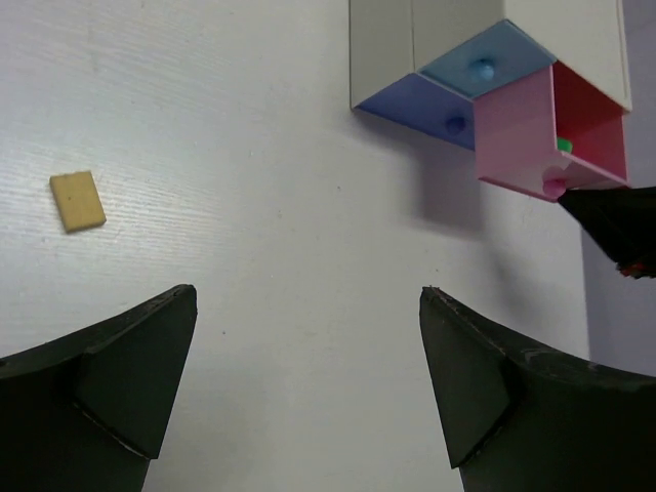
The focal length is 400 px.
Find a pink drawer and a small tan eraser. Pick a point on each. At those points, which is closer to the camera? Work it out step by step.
Pink drawer: at (520, 118), depth ~ 32.8 cm
Small tan eraser: at (74, 190), depth ~ 23.7 cm
Comparison: 23.7 < 32.8
Closer to the camera: small tan eraser
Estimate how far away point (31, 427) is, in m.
0.066
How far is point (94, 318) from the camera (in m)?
0.247
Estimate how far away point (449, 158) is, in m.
0.475
